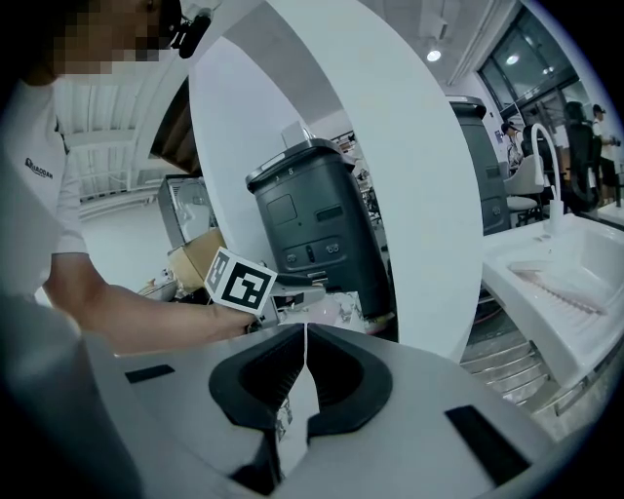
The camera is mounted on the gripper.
### In the actual world, the spot at pixel (194, 151) is how far from the spot at pixel (187, 239)? Answer in centimetres.
Roughly 144.1 centimetres in a straight line.

### Let me know the depth of the spot at pixel (291, 264). Answer in centimetres.
Looks like 80.0 centimetres.

### How far from the spot at pixel (357, 252) is the spot at pixel (418, 309)? Answer in centimetres.
About 39.9 centimetres.

### Let me know the depth of the spot at pixel (418, 309). Answer in centimetres.
Roughly 29.7 centimetres from the viewpoint.

### What's the z-distance of the spot at pixel (194, 151) from the camera? Answer in centimetres.
The camera is 159.0 centimetres from the spot at pixel (194, 151).

### Measure the straight-line distance from the spot at pixel (254, 189) to the spot at pixel (347, 272). Answer in centimetres.
About 66.7 centimetres, straight-line.

### Which is closer to where the photo was taken from, the spot at pixel (254, 189) or the spot at pixel (187, 239)?
The spot at pixel (254, 189) is nearer.

### the depth at the spot at pixel (357, 252)? Answer in centimetres.
Roughly 67.0 centimetres.

